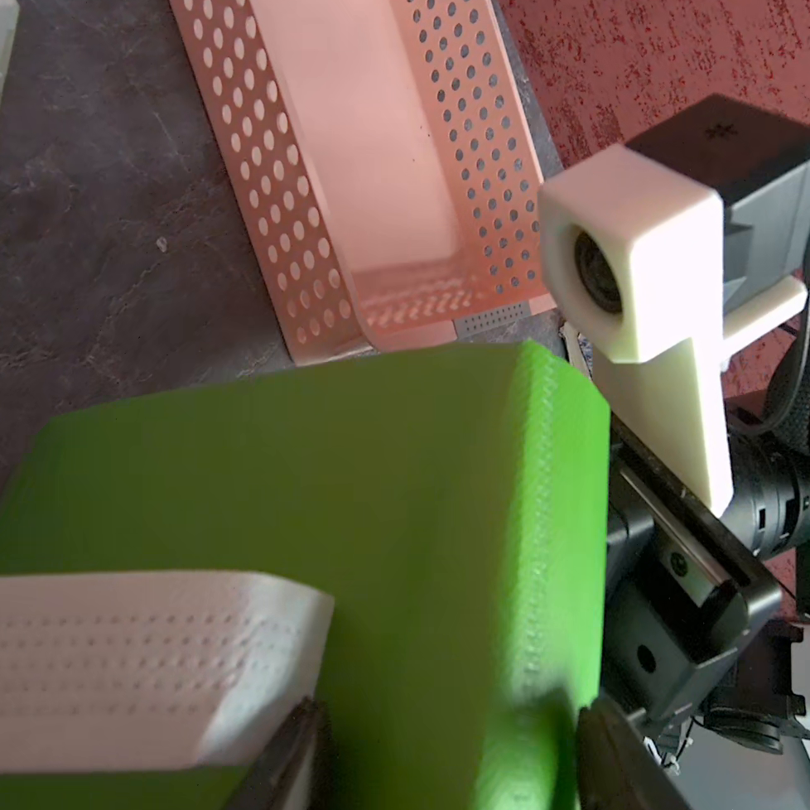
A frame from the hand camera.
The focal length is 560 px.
### What is the distance that the fingertips are from the pink perforated basket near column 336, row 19?
a. 29 centimetres
b. 45 centimetres
b

